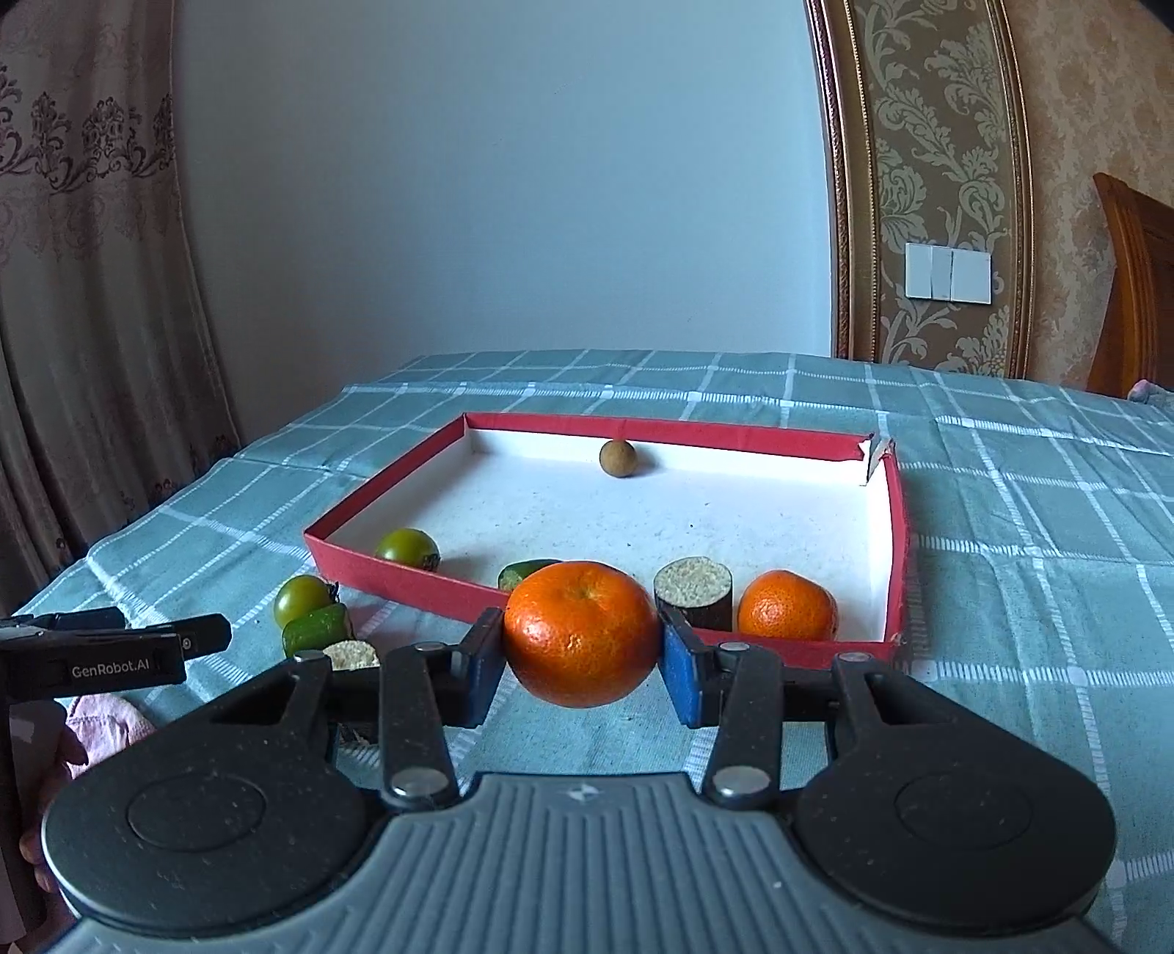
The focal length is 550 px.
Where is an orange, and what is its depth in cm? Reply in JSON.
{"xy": [580, 641], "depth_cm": 12.0}
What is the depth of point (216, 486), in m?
0.466
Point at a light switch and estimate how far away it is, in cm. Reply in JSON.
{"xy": [972, 266], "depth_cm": 67.0}
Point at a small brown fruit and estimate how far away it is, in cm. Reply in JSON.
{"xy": [617, 455], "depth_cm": 36.8}
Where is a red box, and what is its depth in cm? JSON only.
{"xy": [808, 465], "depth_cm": 34.2}
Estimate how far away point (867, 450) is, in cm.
32.3
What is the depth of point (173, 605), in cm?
29.5
